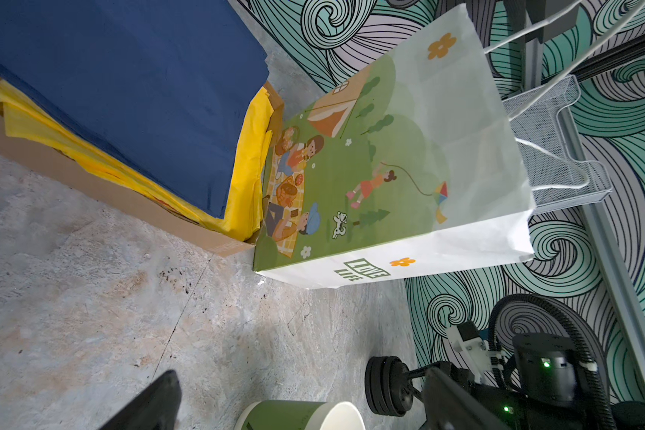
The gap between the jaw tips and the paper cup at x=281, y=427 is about 16.3 cm.
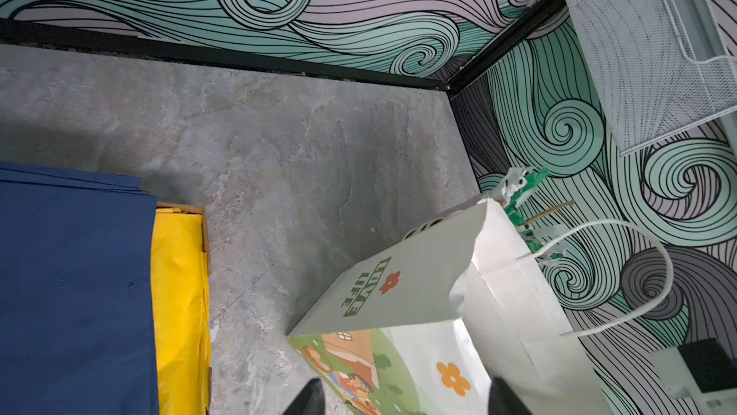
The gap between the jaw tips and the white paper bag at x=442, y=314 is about 10.2 cm.
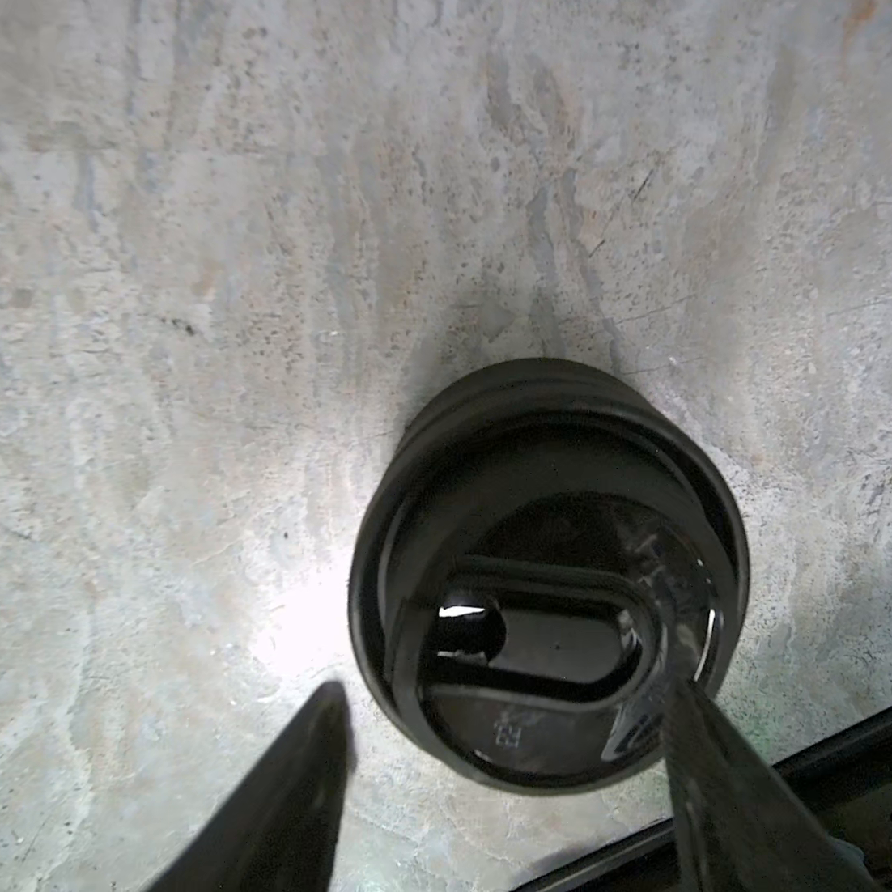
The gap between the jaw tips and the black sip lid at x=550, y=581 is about 2.3 cm.
